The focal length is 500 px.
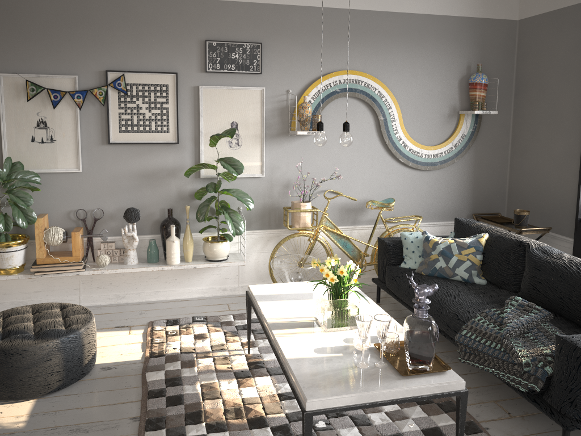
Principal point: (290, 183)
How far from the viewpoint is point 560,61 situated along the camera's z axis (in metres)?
4.52

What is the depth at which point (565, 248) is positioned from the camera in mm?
4491

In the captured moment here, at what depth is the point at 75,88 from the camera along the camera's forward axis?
13.5 ft

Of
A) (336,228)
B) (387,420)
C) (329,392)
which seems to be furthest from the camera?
(336,228)

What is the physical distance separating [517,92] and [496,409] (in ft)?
10.9

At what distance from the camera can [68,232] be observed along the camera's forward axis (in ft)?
13.9

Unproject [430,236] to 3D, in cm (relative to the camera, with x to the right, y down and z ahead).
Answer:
(112, 42, 403)

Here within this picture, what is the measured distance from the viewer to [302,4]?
14.7 ft

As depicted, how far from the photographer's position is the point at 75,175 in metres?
4.20

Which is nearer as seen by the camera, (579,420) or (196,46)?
(579,420)

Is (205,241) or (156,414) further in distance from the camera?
(205,241)

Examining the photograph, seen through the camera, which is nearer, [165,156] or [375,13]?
[165,156]

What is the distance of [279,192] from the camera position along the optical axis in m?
4.65

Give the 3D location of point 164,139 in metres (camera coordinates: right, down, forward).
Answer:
(-1.08, -0.38, 4.32)

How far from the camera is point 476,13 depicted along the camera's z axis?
492cm

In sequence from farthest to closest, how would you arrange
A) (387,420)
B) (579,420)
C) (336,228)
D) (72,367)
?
(336,228) → (72,367) → (387,420) → (579,420)

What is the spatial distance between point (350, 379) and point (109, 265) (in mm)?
2688

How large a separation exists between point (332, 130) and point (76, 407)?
3032 mm

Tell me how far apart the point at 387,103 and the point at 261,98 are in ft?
3.98

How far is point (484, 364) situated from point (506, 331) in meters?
0.22

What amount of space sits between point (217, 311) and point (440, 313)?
6.05ft

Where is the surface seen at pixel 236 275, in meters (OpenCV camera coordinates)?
(-0.50, 0.85, 4.65)

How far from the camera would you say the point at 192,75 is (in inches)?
171
